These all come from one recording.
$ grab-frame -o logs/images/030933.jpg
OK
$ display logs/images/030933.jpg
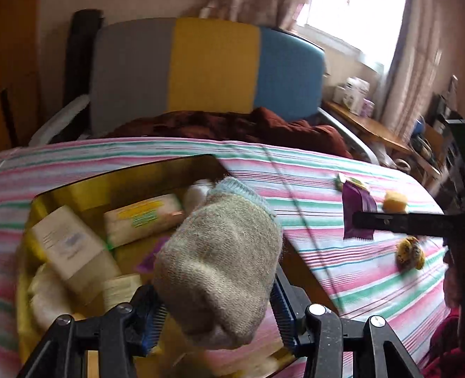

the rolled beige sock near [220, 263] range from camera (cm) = 7.8
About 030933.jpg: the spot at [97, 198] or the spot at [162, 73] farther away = spot at [162, 73]
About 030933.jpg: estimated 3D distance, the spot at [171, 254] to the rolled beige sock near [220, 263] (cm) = 2.0
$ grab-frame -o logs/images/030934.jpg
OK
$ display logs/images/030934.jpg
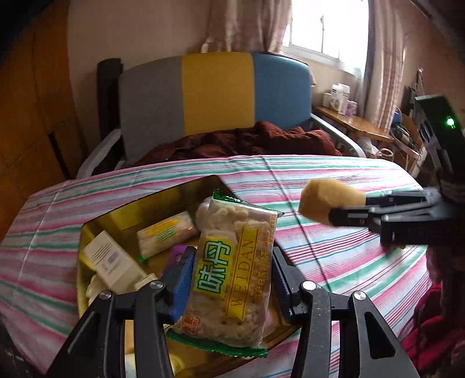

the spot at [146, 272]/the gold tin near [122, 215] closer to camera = spot at [146, 272]
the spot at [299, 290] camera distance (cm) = 7.3
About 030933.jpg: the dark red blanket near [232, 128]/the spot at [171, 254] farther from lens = dark red blanket near [232, 128]
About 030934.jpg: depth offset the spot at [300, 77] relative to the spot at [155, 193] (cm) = 51.6
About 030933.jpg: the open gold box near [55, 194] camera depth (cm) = 21.9
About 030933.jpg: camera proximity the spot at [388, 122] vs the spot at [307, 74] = spot at [307, 74]
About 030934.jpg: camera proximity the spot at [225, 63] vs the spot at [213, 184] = spot at [213, 184]
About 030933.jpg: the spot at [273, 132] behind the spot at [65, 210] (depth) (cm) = 53.2
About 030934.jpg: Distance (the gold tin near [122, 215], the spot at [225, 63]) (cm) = 89.9
